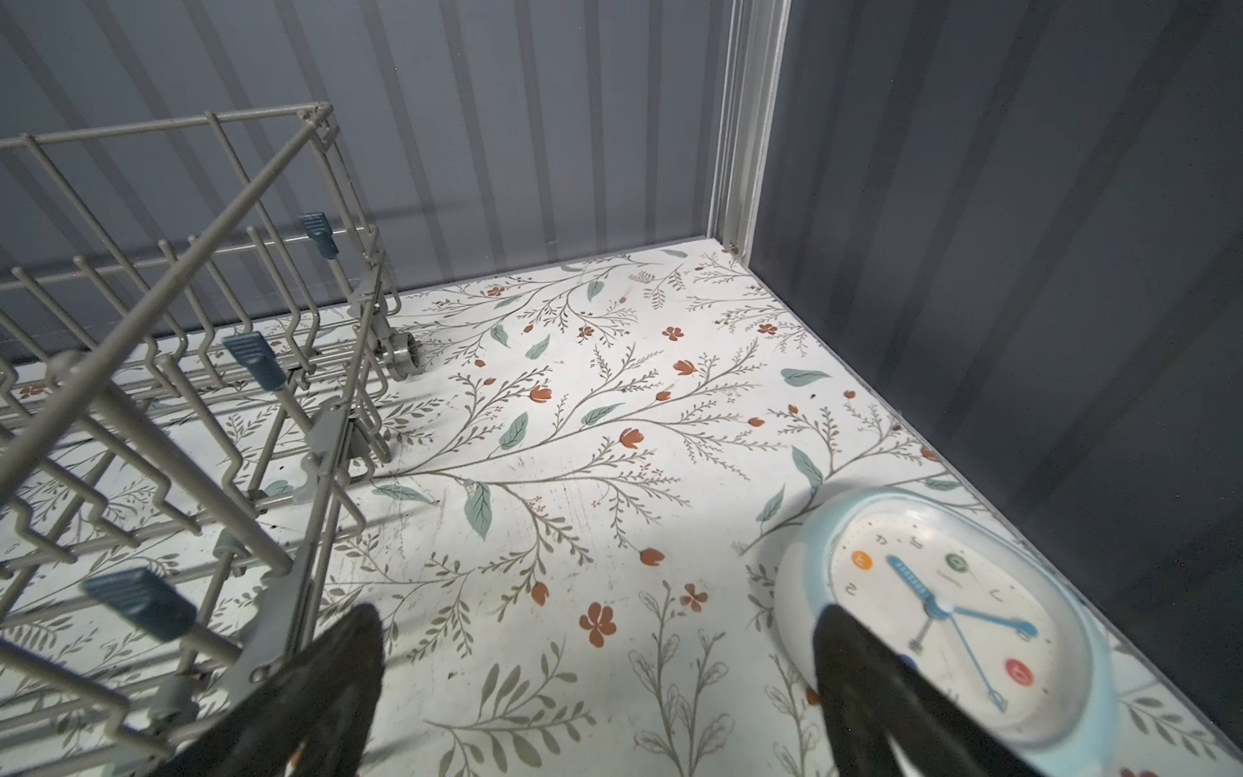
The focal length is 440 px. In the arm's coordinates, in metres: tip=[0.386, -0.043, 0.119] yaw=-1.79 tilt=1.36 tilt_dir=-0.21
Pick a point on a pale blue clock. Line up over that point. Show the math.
Pale blue clock: at (942, 625)
Going straight down, the gripper lands at: (607, 764)
Error right in the image ≈ 0.127 m
Error up in the image ≈ 0.029 m
Image right, in the arm's axes = (cos(yaw), sin(yaw)) = (cos(-1.79), sin(-1.79)) = (-0.217, -0.976)
Image up, in the arm's axes = (-sin(yaw), cos(yaw)) = (0.976, -0.217)
Move = error right × image right + error up × image up = 0.127 × (-0.217, -0.976) + 0.029 × (0.976, -0.217) = (0.001, -0.130) m
New position = tip + move = (0.386, -0.043) + (0.001, -0.130) = (0.387, -0.173) m
Length of the move = √(0.001² + (-0.130)²) = 0.130 m
Lined up already (within 0.02 m)? 0.130 ≥ 0.02, so no
